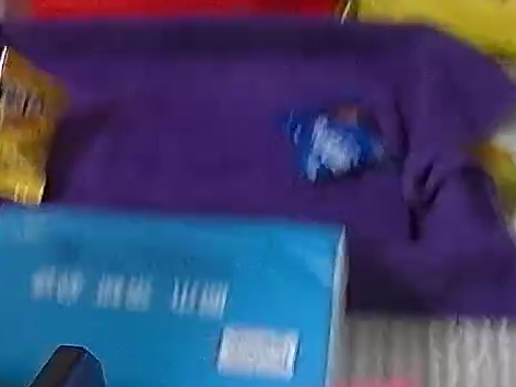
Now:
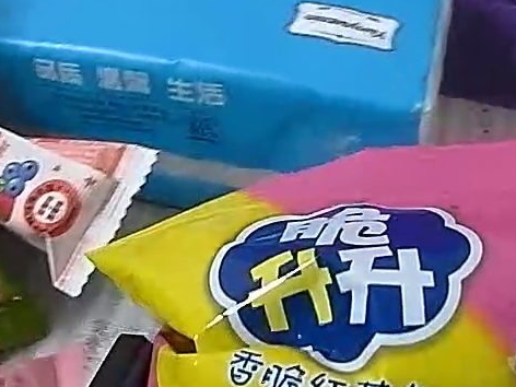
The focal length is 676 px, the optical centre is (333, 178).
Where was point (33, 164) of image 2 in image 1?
out of view
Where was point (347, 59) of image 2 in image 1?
out of view
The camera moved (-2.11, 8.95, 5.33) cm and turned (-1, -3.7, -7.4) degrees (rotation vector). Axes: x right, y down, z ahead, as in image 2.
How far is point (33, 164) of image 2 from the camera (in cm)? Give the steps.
In image 1: out of view, so can't triangulate
Estimated depth: about 15.2 cm
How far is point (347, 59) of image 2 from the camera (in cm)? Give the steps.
In image 1: out of view, so can't triangulate
Estimated depth: about 15.9 cm
